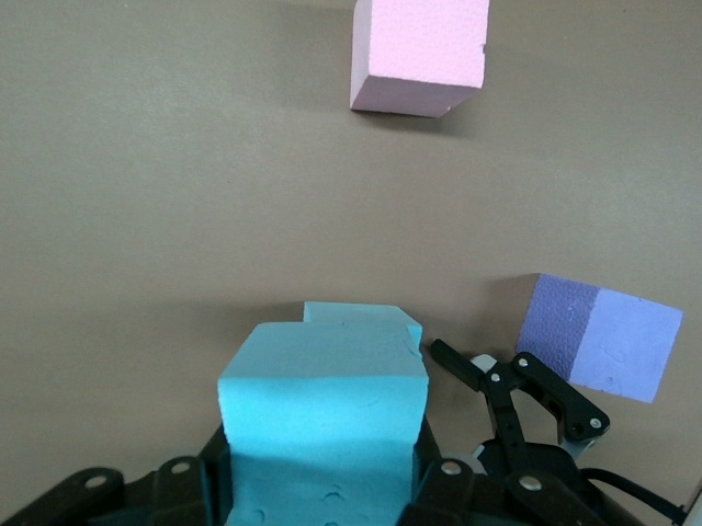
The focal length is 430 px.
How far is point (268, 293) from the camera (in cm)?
27.2
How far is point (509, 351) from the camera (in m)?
0.303
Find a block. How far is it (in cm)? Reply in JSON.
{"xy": [606, 339], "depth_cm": 24.4}
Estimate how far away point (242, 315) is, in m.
0.272
